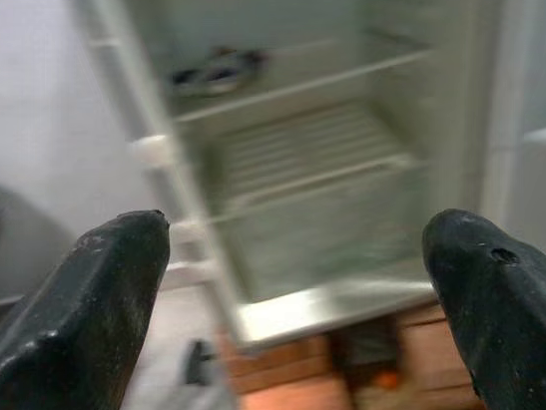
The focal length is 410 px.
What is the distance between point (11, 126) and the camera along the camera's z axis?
0.876 meters

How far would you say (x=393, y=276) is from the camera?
77.9cm

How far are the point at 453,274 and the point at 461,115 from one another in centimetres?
48.0

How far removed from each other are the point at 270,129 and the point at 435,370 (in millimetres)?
539

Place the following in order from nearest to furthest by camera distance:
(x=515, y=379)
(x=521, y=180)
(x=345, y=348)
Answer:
(x=515, y=379) → (x=521, y=180) → (x=345, y=348)

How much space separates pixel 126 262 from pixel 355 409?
86.2 centimetres

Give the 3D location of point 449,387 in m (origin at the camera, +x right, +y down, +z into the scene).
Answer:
(0.306, 0.317, 0.701)

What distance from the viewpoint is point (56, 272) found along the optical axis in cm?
6.8

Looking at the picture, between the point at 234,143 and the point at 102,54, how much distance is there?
0.420 metres

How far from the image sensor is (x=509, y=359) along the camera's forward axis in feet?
0.224

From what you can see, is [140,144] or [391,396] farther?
[391,396]

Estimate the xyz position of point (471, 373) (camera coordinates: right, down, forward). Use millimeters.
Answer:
(39, 33, 80)

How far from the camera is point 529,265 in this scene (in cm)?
7.0

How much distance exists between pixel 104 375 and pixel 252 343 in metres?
0.695

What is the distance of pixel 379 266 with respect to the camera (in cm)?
80.0

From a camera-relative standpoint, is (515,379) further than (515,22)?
No

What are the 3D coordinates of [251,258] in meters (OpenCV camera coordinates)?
(-0.040, 0.097, 0.729)

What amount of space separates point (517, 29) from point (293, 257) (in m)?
0.498

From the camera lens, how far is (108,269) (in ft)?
0.225

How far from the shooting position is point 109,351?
6.8 centimetres

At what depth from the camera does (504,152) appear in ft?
1.422

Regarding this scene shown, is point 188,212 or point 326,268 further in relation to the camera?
point 326,268

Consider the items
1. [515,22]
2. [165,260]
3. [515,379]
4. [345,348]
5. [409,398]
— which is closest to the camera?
[515,379]
